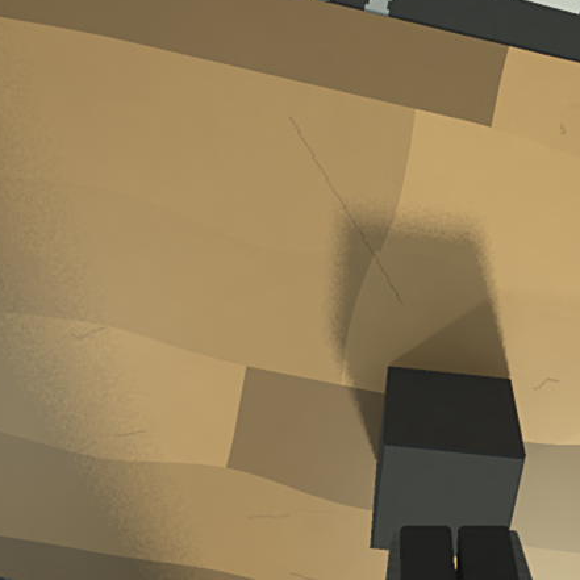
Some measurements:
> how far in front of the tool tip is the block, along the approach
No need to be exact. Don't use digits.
Three inches
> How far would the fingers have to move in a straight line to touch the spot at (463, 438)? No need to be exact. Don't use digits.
Three inches
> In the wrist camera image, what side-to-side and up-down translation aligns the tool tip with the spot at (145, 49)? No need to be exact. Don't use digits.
Left by three inches; up by two inches
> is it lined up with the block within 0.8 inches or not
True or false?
False
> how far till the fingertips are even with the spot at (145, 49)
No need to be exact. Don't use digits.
Four inches
